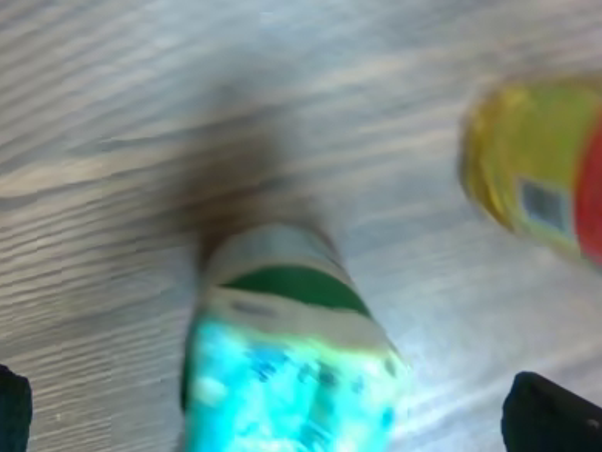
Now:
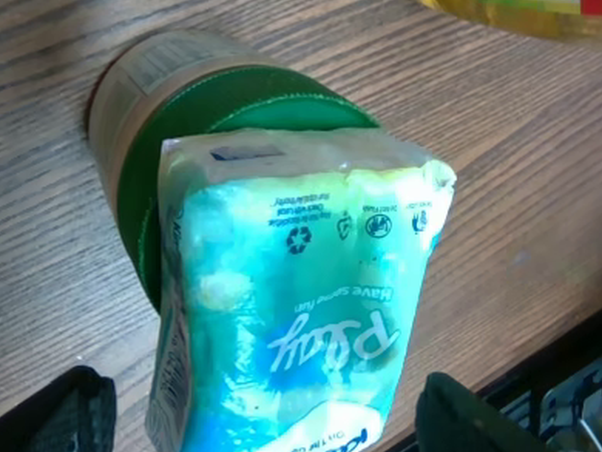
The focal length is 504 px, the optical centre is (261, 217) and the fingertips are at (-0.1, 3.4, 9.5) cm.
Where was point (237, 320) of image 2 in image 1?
[217, 416]
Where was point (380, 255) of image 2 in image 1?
[325, 401]
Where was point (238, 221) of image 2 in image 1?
[225, 348]
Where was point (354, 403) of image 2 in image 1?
out of view
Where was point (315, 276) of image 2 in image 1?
[276, 402]
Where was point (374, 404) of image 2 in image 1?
out of view
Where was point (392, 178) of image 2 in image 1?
[345, 350]
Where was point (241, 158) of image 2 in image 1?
[249, 311]
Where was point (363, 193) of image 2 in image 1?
[319, 354]
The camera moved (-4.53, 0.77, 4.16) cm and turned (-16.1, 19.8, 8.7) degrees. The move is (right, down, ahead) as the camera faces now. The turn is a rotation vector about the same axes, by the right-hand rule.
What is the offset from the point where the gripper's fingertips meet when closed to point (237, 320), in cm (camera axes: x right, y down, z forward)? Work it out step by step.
In image 1: (217, 416)
Lens distortion: small
Corrected for the turn = (217, 416) rotated by (16.1, -19.8, -8.7) degrees = (60, 292)
Shift in x = 60 - 237 = -177 px
Pixels from centre = 60 - 261 = -201 px
Depth = (focal length × move right - pixels from centre × move ahead) / shift = (504 × (-4.53) - (-201) × 4.16) / (-177) = (-2283.12 - (-836.16)) / (-177) = -1446.96 / (-177) = 8.2 cm
Right of the camera = (x - centre x) × depth / focal length = (237 - 261) × 8.2 / 504 = -0.4 cm
Down from the camera = (y - centre y) × depth / focal length = (320 - 217) × 8.2 / 504 = 1.7 cm
From the fingertips = (right, down, depth) - fingertips = (-0.4, 1.7, 8.2) - (-0.1, 3.4, 9.5) = (-0.3, -1.7, -1.3) cm
If I closed now, would that point be between the fingertips? no
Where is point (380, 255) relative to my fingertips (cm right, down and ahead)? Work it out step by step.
In image 1: (325, 401)
Lens distortion: small
Corrected for the turn = (325, 401) rotated by (16.1, -19.8, -8.7) degrees = (165, 254)
Shift in x = 165 - 380 = -215 px
Pixels from centre = 165 - 261 = -96 px
Depth = (focal length × move right - pixels from centre × move ahead) / shift = (504 × (-4.53) - (-96) × 4.16) / (-215) = (-2283.12 - (-399.36)) / (-215) = -1883.76 / (-215) = 8.8 cm
Right of the camera = (x - centre x) × depth / focal length = (380 - 261) × 8.8 / 504 = 2.1 cm
Down from the camera = (y - centre y) × depth / focal length = (255 - 217) × 8.8 / 504 = 0.7 cm
From the fingertips = (right, down, depth) - fingertips = (2.1, 0.7, 8.8) - (-0.1, 3.4, 9.5) = (2.2, -2.7, -0.7) cm
If I closed now, would that point be between the fingertips? no
